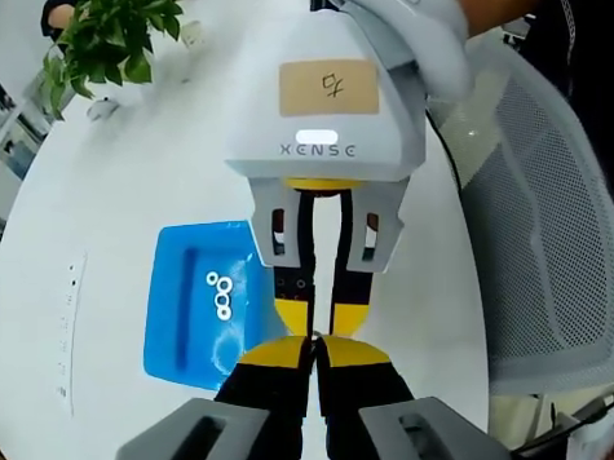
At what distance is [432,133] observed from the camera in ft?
1.161

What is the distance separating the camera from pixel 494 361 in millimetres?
231

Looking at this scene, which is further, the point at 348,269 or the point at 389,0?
the point at 348,269

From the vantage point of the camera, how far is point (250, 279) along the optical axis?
251mm

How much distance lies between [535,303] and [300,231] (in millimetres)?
265

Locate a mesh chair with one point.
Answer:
(552, 252)

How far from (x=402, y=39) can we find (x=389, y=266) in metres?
0.254

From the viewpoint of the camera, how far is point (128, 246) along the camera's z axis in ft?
1.139

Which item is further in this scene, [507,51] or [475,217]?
[475,217]

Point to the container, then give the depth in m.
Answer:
(184,330), 0.282 m

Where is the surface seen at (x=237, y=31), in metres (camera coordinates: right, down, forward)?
(-0.203, -0.557, 0.607)

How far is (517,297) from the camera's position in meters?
0.237

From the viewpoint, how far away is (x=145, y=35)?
1.266ft

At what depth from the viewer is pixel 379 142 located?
0.063 metres

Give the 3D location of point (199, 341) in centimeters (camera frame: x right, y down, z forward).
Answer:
(-12.1, 12.8, 27.5)

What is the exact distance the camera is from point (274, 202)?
14.5 cm

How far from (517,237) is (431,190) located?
128 millimetres

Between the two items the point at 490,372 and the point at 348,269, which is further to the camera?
the point at 490,372

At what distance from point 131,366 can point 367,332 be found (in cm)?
30.0
